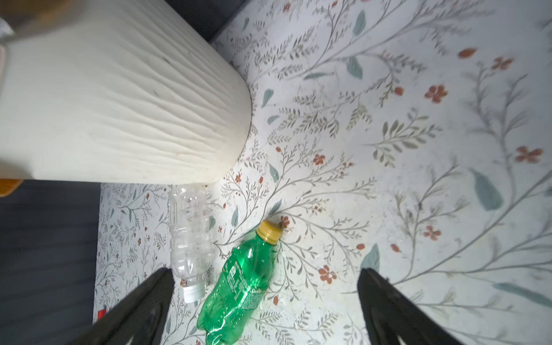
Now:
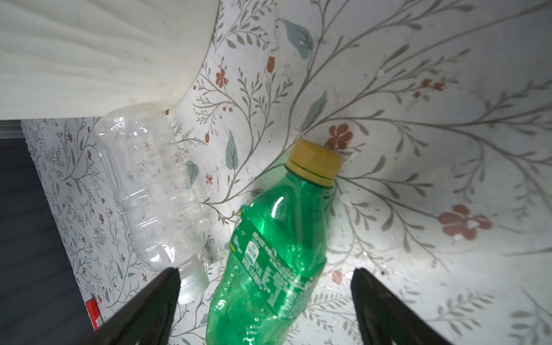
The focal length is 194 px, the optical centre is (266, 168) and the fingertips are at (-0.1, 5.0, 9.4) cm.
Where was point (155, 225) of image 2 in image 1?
[187, 248]
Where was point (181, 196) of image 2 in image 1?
[201, 236]
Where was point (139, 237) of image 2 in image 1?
[177, 253]
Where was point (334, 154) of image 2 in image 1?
[279, 230]
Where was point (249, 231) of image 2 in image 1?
[233, 261]
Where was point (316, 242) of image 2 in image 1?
[262, 271]
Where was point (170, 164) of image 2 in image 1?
[200, 215]
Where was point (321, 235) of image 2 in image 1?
[267, 269]
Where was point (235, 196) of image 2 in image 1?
[231, 242]
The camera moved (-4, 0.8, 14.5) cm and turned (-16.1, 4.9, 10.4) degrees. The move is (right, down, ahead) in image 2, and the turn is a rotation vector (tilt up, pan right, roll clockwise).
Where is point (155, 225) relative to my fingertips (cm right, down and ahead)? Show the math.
Match in image 1: (187, 248)
Lens distortion: small, but non-square pixels can throw off triangulation
Depth by eye ~ 15.3 cm
Right of the camera ~ -8.7 cm
Down from the camera ~ 4.2 cm
From the fingertips = (right, down, depth) - fingertips = (-8.7, 4.2, 15.3) - (-0.1, 5.0, 9.4) = (-8.6, -0.8, 5.9) cm
Would closing now pinch that exact spot? no
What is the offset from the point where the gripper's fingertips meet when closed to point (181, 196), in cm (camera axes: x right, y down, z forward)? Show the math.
Match in image 1: (201, 236)
Lens distortion: small, but non-square pixels can throw off triangulation
Depth by eye ~ 17.2 cm
Right of the camera ~ -7.5 cm
Down from the camera ~ 2.3 cm
From the fingertips = (right, down, depth) - fingertips = (-7.5, 2.3, 17.2) - (-0.1, 5.0, 9.4) = (-7.4, -2.7, 7.8) cm
Would closing now pinch that exact spot? no
